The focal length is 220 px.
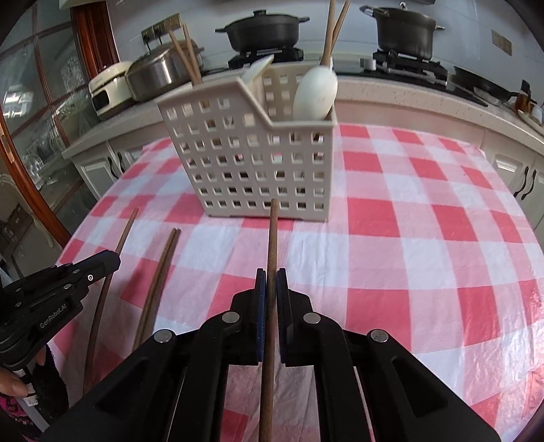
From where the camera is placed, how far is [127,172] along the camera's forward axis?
0.414 metres

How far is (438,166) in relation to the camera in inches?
10.54

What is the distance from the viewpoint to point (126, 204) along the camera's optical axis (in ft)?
1.019

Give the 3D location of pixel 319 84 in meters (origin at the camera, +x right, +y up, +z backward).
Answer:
(0.038, 0.110, -0.147)

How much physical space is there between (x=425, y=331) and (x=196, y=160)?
0.252 metres

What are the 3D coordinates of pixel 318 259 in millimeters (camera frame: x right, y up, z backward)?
(42, -35, -191)

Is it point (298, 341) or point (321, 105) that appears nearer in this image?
point (298, 341)

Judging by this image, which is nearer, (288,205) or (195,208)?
(288,205)

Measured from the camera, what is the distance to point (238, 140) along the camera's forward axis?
0.171 meters

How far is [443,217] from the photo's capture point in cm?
19.8

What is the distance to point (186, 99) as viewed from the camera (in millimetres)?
144

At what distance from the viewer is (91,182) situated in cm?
74.2

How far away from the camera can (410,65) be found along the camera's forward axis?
0.398 m

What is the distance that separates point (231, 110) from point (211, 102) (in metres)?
0.017

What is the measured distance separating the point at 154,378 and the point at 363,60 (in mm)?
586

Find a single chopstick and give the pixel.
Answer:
[273, 237]

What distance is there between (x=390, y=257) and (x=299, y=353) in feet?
0.513

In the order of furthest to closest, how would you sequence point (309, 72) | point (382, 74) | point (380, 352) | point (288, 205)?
point (382, 74), point (288, 205), point (309, 72), point (380, 352)
